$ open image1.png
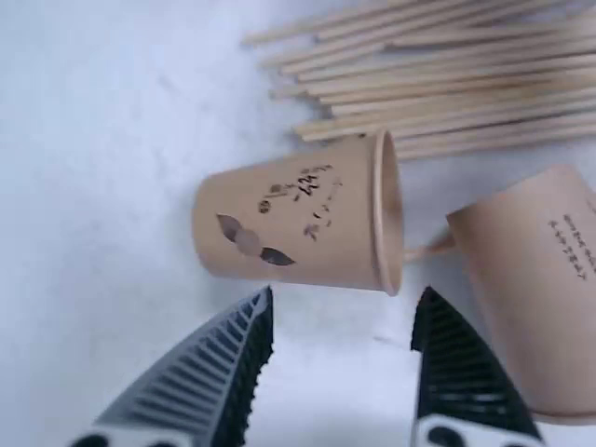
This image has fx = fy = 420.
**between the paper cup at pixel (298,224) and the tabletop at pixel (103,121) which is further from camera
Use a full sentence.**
Of the paper cup at pixel (298,224) and the tabletop at pixel (103,121), the one farther from the camera is the tabletop.

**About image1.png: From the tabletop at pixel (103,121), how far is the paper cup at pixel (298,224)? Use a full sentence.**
Measured in 3D, the distance from the tabletop at pixel (103,121) to the paper cup at pixel (298,224) is 5.8 inches.

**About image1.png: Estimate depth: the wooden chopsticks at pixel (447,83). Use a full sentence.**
In camera coordinates, the wooden chopsticks at pixel (447,83) have a depth of 8.2 inches.

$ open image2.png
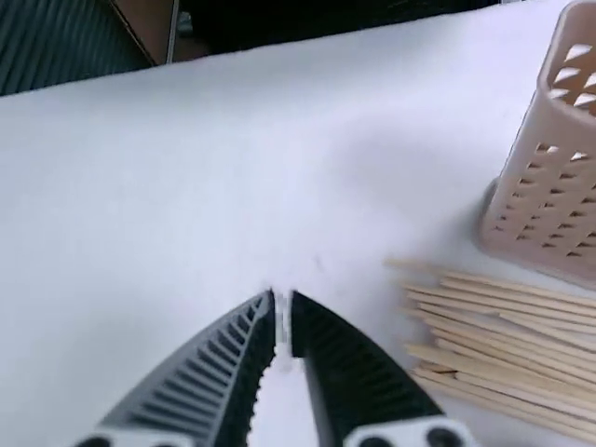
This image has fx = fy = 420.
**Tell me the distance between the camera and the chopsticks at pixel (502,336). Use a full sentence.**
From the viewpoint of this photo, the chopsticks at pixel (502,336) are 10.7 inches away.

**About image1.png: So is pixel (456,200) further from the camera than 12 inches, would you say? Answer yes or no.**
No.

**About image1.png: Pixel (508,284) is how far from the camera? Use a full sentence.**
In camera coordinates, pixel (508,284) has a depth of 6.0 inches.

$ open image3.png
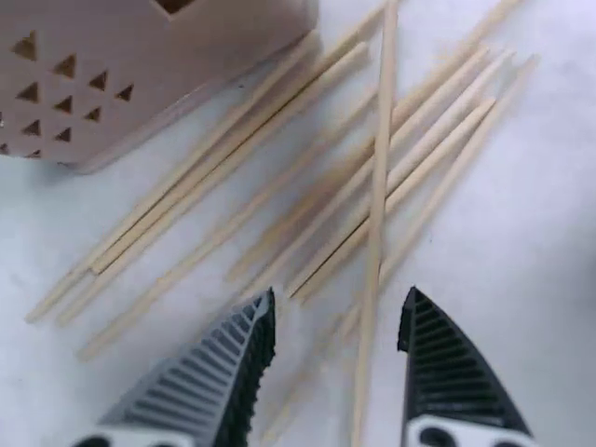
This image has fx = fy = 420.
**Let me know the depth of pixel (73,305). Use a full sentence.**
The distance between the lens and pixel (73,305) is 7.8 inches.

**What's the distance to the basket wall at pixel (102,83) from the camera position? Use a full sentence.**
The depth of the basket wall at pixel (102,83) is 5.5 inches.

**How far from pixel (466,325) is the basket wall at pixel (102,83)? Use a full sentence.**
The straight-line distance between the basket wall at pixel (102,83) and pixel (466,325) is 6.4 inches.

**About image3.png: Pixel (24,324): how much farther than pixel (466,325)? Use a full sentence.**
Relative to the camera, pixel (24,324) is deeper than pixel (466,325) by 1.3 inches.

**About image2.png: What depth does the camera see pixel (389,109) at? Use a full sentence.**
From the lens, pixel (389,109) is about 13.4 inches away.

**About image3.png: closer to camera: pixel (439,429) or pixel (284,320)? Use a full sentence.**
In the comparison between pixel (439,429) and pixel (284,320), the closer to the camera is pixel (439,429).

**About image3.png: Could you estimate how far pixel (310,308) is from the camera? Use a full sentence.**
As far as I can tell, pixel (310,308) is 7.1 inches from the camera.

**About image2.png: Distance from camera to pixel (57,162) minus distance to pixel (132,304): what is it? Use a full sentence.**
From the viewpoint, pixel (57,162) is farther than pixel (132,304) by approximately 2.1 inches.

